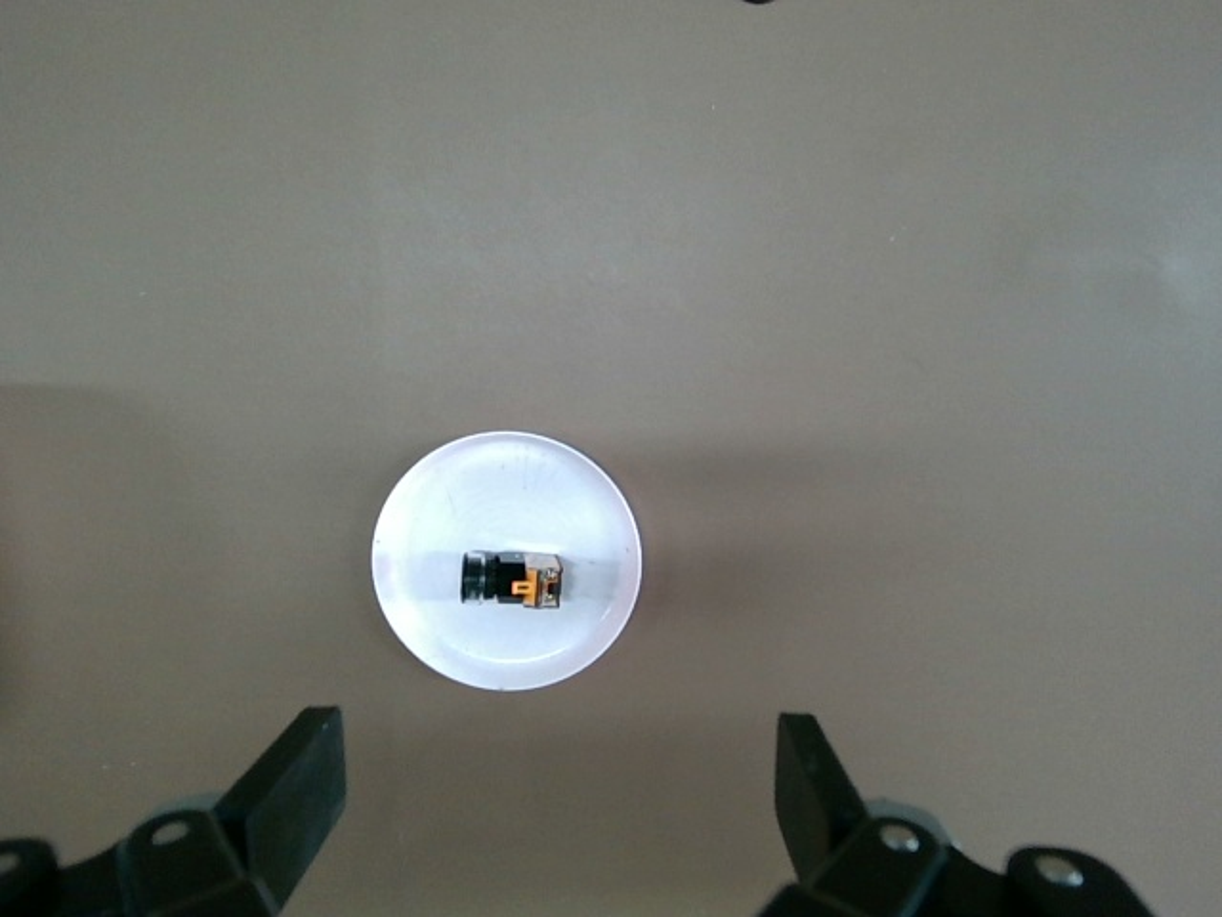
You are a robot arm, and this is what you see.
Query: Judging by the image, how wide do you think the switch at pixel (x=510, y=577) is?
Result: 1.4 in
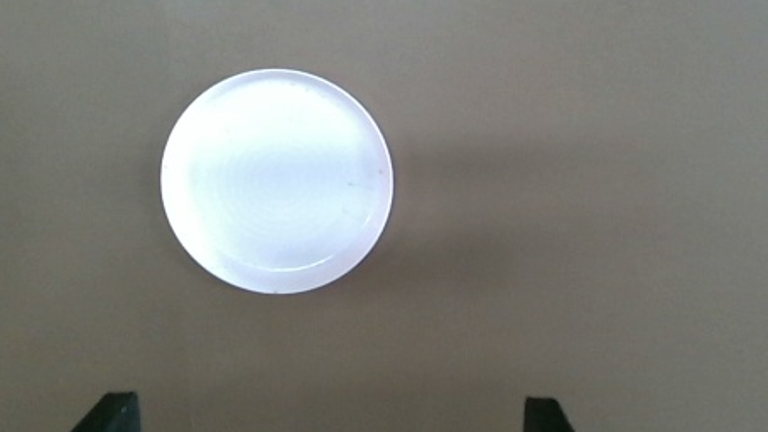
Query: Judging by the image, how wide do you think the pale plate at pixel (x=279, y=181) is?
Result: 7.4 in
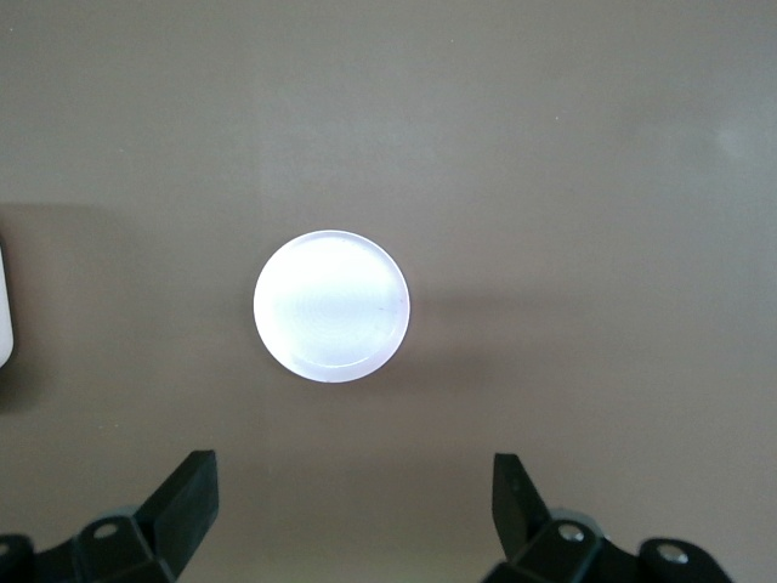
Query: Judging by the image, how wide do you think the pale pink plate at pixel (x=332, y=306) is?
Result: 7.3 in
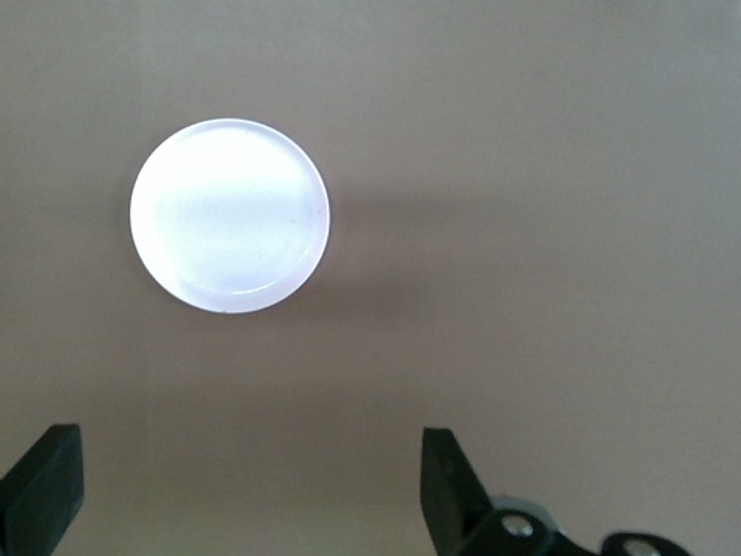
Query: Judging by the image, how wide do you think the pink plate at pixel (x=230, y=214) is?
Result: 7.4 in
